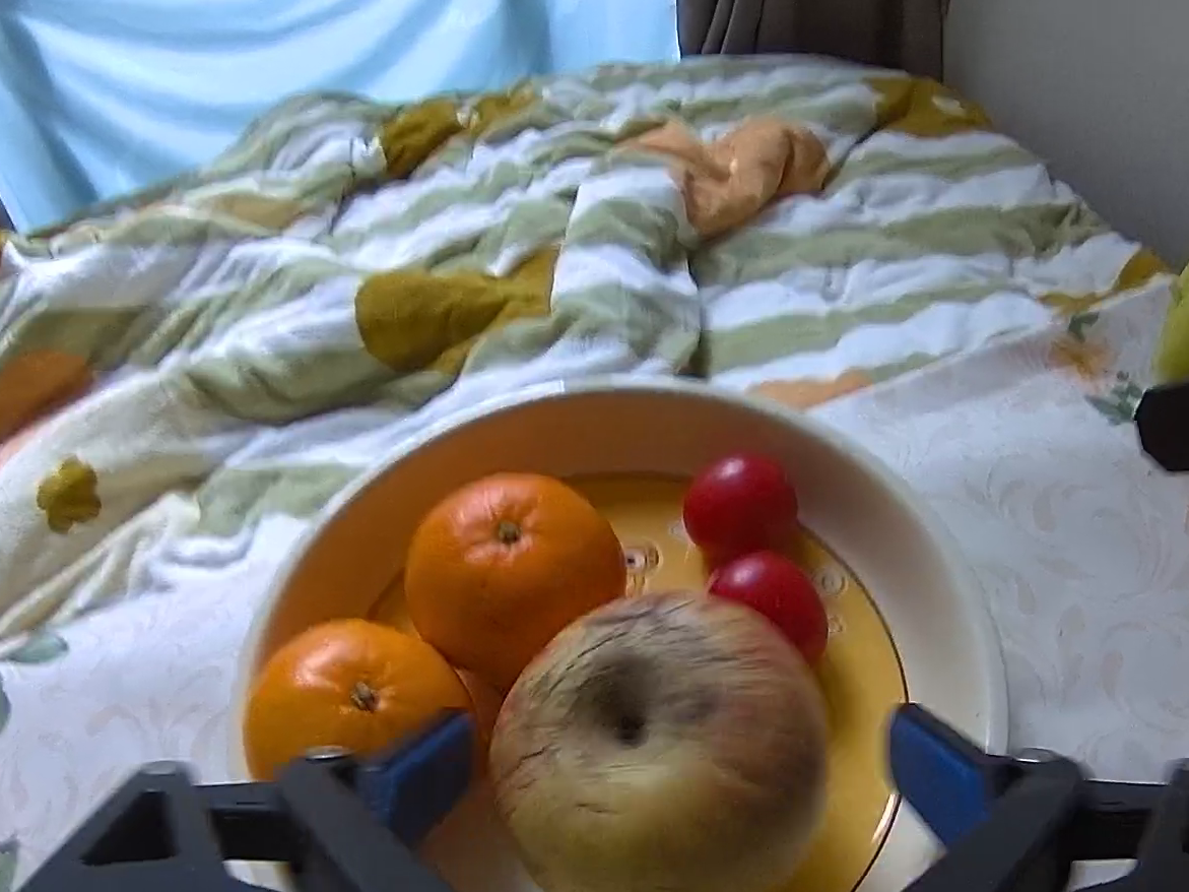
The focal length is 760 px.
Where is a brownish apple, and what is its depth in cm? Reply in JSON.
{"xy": [659, 746], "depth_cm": 12.9}
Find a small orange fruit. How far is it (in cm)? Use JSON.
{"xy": [354, 686], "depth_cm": 15.0}
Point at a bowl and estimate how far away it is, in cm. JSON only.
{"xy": [908, 613], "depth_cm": 19.8}
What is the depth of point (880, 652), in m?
0.201
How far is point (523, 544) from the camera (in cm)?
17.8
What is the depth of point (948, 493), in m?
0.245
